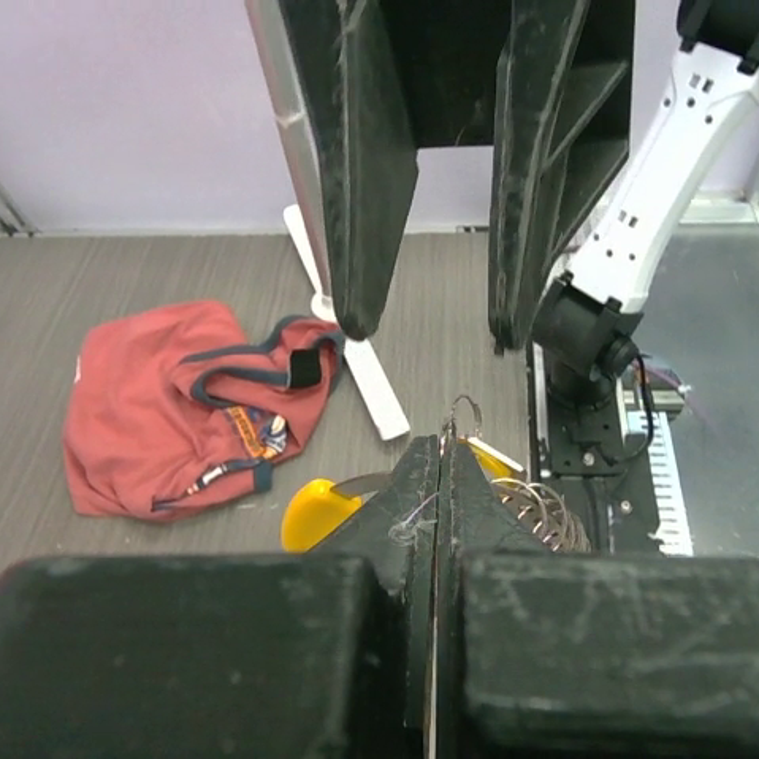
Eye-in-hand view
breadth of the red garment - 0.256 m
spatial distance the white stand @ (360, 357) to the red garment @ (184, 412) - 0.180 m
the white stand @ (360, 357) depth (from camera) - 0.648 m
